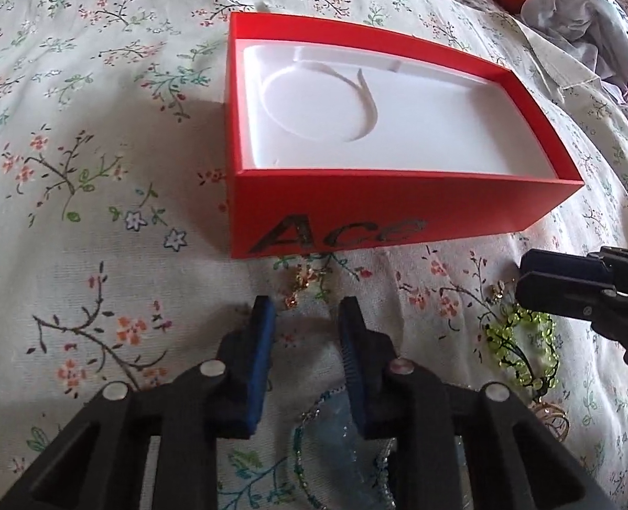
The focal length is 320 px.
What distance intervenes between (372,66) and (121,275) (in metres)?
0.150

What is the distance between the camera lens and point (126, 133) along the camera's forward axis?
0.424ft

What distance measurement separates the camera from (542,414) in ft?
0.407

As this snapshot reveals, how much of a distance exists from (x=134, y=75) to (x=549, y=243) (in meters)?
0.288

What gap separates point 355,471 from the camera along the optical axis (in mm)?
102

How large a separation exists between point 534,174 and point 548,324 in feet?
0.282

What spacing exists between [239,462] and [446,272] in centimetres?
12.1

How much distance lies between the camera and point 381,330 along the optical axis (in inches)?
5.14

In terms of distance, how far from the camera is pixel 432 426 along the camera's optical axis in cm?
5.8

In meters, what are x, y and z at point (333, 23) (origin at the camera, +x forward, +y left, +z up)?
(0.121, -0.010, 0.106)

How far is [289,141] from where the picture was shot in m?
0.113

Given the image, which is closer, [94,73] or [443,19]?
[94,73]

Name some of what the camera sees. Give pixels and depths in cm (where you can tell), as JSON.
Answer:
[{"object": "open red box", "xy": [370, 206], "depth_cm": 10.5}, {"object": "blue beaded necklace", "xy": [345, 468]}]

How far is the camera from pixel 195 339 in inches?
4.26

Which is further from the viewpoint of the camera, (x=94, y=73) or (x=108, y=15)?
(x=108, y=15)

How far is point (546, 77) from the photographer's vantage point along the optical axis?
14.07 inches

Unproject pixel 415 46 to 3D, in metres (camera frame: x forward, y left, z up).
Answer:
(0.138, -0.055, 0.108)

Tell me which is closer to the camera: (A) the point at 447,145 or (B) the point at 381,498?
(B) the point at 381,498
